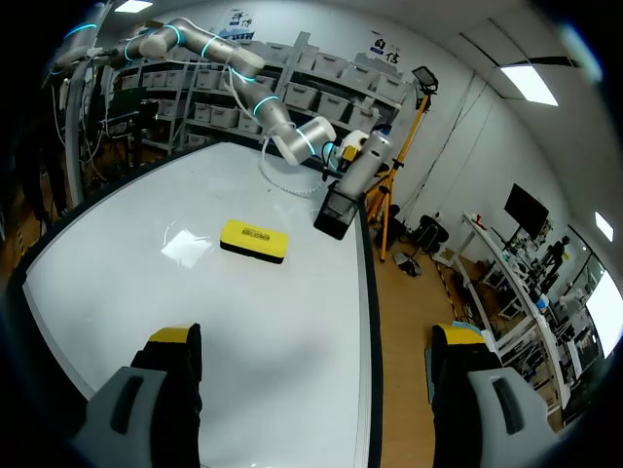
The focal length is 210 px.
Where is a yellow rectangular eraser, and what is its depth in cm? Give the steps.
Pixel: (253, 240)
Endpoints: (250, 256), (258, 227)
Apparent span = √((258 - 250)² + (256 - 227)²) = 30 px
Physical span ≈ 4.8 cm
Distance from the camera = focal length × physical span / apparent span = 210 × 4.8 / 30 = 33.6 cm
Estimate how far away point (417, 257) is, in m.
2.258
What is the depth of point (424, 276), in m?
1.997
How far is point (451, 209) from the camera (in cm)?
255.1
